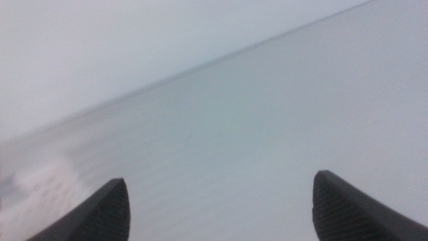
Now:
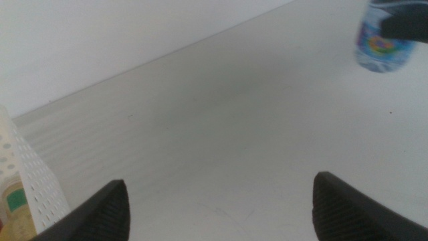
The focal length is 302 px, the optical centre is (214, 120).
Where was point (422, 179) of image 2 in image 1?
out of view
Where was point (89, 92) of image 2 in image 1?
[148, 96]
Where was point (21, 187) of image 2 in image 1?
hidden
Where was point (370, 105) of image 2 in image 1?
out of view
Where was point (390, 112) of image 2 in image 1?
out of view
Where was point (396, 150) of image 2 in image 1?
out of view
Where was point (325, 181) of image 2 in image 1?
on the gripper
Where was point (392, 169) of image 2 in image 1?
out of view
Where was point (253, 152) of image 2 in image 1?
hidden
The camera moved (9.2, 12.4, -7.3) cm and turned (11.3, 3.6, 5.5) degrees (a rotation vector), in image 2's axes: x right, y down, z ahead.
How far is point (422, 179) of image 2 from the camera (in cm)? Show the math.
Same point in image 1: out of view, so can't triangulate
Estimated depth ≈ 38.0 cm
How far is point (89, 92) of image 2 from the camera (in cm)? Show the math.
Same point in image 1: (148, 96)
Lens distortion: small
With the camera's turn undone = (148, 96) rotated by (-11.3, -3.6, -5.5) degrees = (128, 163)
Disparity in y = 163 - 92 = 71 px
Pixels from centre = 163 - 120 = 43 px
Depth = (focal length × move down - pixels from centre × move ahead) / disparity = (302 × 12.4 - 43 × (-7.3)) / 71 = (3744.8 - (-313.9)) / 71 = 4058.7 / 71 = 57.2 cm
